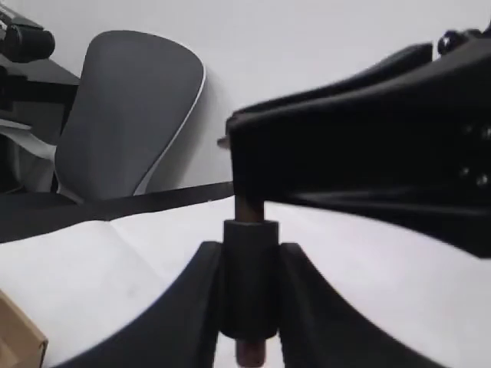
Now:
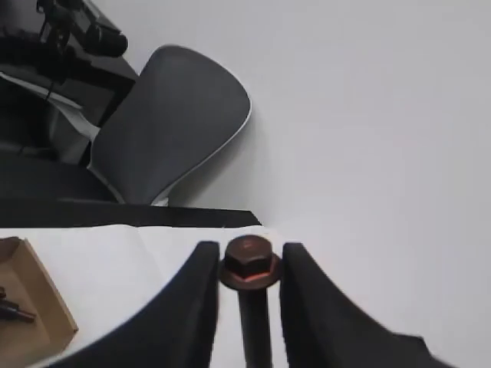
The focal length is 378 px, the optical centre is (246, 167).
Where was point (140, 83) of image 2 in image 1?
[83, 84]
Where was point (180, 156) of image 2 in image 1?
[145, 143]
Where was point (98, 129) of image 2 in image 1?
[55, 147]
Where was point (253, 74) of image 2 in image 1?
[198, 36]
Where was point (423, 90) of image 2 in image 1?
out of view
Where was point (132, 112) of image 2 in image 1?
[84, 115]
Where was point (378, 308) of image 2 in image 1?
[395, 235]
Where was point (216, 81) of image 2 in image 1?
[162, 56]
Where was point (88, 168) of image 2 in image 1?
[58, 192]
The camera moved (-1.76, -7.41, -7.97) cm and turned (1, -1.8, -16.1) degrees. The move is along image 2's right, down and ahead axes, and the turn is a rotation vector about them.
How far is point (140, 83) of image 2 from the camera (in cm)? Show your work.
Same point in image 1: (83, 84)
Lens distortion: small
With the camera's turn undone = (83, 84) rotated by (-1, 1.8, 16.1) degrees = (125, 52)
Shift in y = 52 − 83 = -31 px
Pixels from centre = 52 − 167 = -115 px
Depth = (focal length × move down − pixels from centre × move ahead) ÷ shift = (378 × (-7.41) − (-115) × (-7.97)) ÷ (-31) = (-2800.98 − 916.55) ÷ (-31) = -3717.53 ÷ (-31) = 119.9 cm
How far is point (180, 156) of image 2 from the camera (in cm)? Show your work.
Same point in image 1: (145, 143)
Lens distortion: small
With the camera's turn undone = (145, 143) rotated by (-1, 1.8, 16.1) degrees = (167, 125)
Shift in y = 125 − 156 = -31 px
Pixels from centre = 125 − 167 = -42 px
Depth = (focal length × move down − pixels from centre × move ahead) ÷ shift = (378 × (-7.41) − (-42) × (-7.97)) ÷ (-31) = (-2800.98 − 334.74) ÷ (-31) = -3135.72 ÷ (-31) = 101.2 cm
